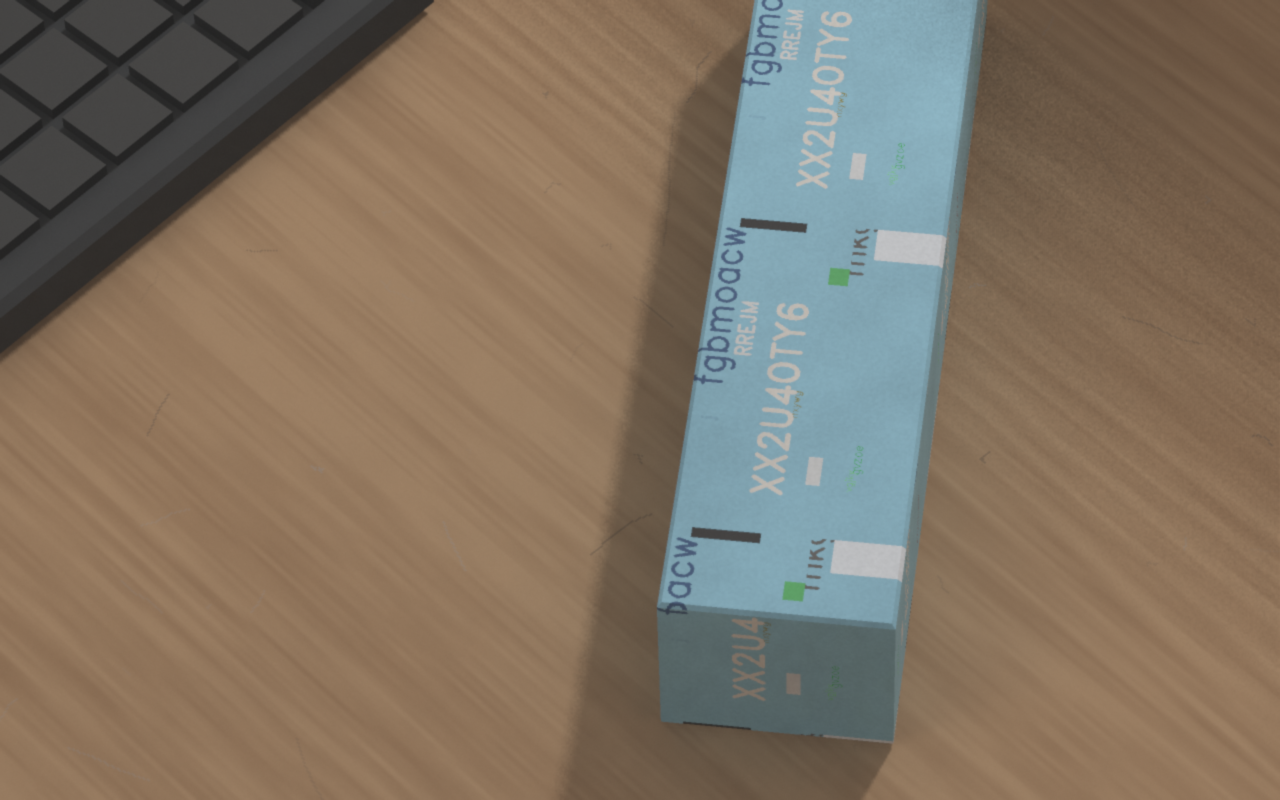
Q: Does the surface at x=688, y=681 fall at a range of less than 180 centimetres from the camera? Answer yes or no.
A: yes
Q: Let me know the depth of the surface at x=720, y=214. A rough figure will do.
A: It's 117 centimetres away.
Q: Checking: how far is the surface at x=62, y=105 from my camera right now? A rough figure will do.
A: The surface at x=62, y=105 sits about 122 centimetres away.
